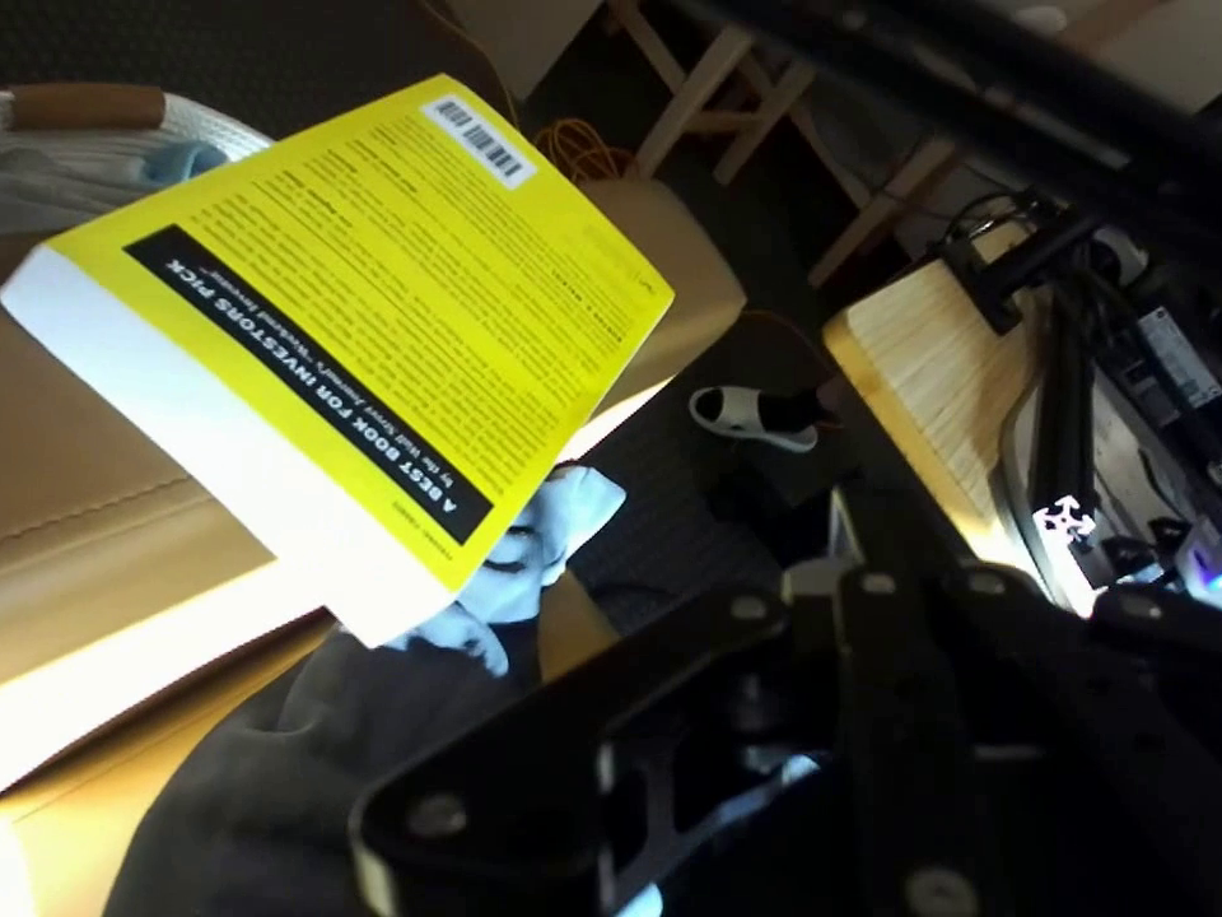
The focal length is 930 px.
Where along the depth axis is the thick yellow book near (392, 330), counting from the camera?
Approximately 0.298 m.
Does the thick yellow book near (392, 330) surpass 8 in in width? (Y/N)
N.
